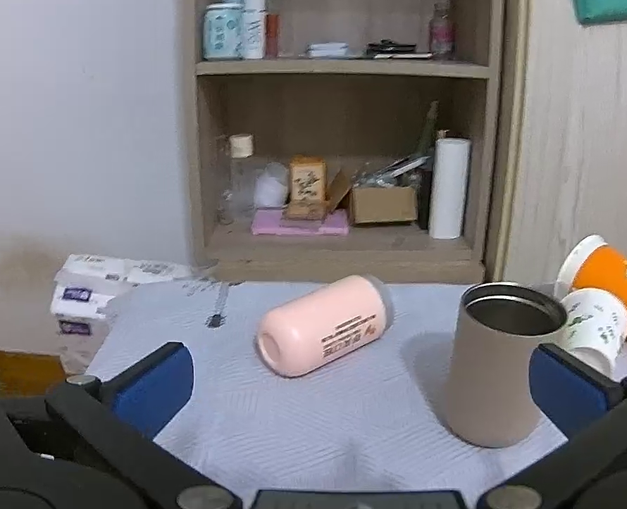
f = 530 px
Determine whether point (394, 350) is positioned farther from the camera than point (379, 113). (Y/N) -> N
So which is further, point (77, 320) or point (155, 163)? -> point (155, 163)
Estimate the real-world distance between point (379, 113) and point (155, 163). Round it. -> about 21 in
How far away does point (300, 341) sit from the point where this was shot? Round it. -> about 16 in
